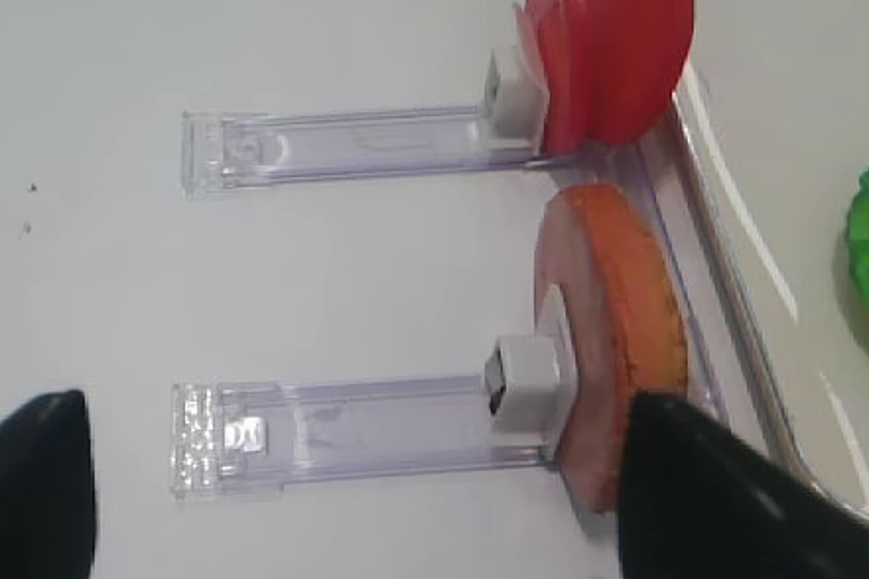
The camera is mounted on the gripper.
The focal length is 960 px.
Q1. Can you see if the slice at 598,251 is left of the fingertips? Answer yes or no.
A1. no

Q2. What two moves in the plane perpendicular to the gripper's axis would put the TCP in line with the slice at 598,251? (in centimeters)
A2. Shift 6.8 centimeters right and 3.6 centimeters down.

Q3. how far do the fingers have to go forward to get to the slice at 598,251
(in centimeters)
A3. I'd say 13.5 centimeters.

